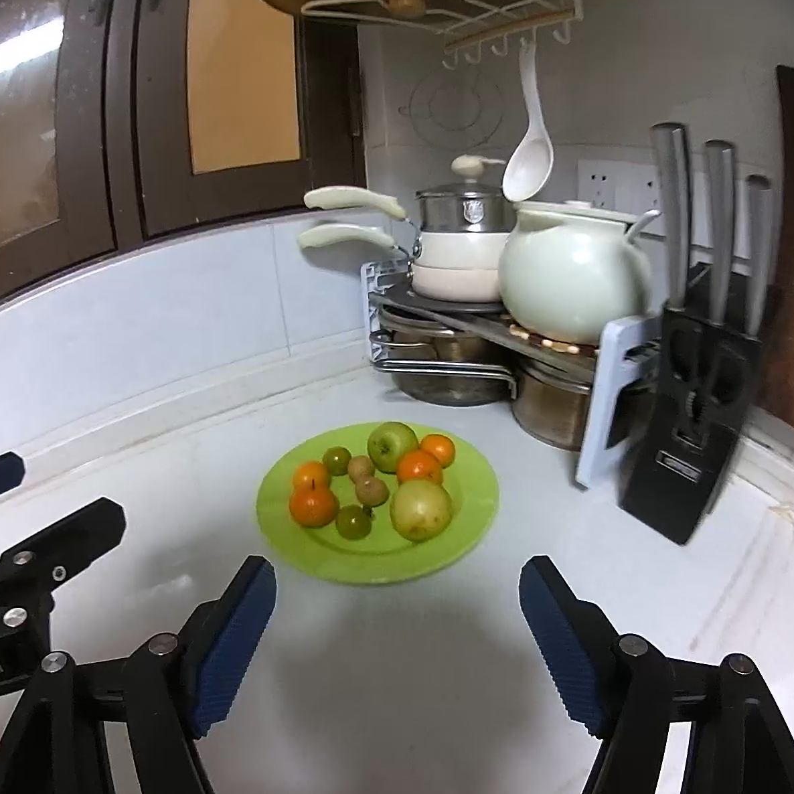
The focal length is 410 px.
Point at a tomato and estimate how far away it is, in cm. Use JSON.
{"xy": [416, 466], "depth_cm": 36.0}
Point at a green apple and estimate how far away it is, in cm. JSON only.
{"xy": [393, 438], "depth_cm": 38.7}
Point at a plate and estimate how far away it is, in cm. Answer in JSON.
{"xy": [382, 556], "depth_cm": 31.0}
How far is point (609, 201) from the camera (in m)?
0.403
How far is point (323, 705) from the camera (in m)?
0.217
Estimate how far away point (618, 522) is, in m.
0.337
